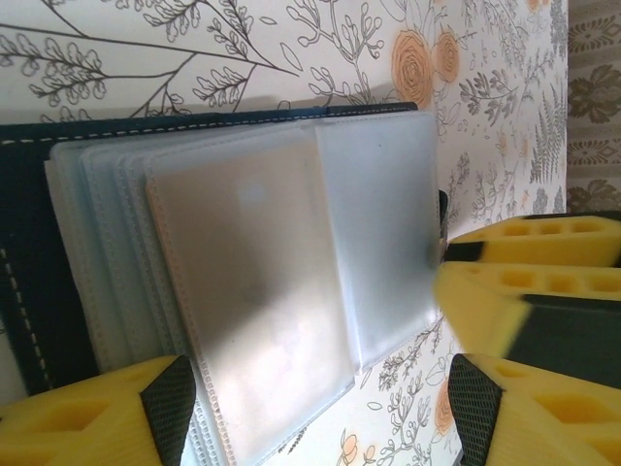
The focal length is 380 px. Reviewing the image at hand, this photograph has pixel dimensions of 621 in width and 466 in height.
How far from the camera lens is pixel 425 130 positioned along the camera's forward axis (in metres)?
0.16

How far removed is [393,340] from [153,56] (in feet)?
0.42

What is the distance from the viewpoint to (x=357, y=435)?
17.1 cm

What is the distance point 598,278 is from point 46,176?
0.15 m

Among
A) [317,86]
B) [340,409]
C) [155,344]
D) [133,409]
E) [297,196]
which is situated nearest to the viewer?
[133,409]

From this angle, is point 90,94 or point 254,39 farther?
point 254,39

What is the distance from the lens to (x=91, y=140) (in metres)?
0.08

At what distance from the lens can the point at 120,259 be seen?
0.268ft

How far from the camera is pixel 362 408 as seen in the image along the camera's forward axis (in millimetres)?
173

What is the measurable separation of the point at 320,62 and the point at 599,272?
0.378 feet

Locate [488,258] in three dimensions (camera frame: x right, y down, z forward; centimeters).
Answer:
(6.9, 1.0, 14.9)

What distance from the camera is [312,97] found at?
0.442ft

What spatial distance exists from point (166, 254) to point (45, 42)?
50mm

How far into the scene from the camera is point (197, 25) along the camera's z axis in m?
0.10

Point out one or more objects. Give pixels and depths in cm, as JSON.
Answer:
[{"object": "tan card", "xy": [252, 291], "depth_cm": 10.5}]

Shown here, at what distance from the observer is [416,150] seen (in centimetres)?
15.7

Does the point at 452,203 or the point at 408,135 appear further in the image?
the point at 452,203

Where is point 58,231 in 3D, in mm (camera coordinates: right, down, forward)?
(-53, 0, 78)
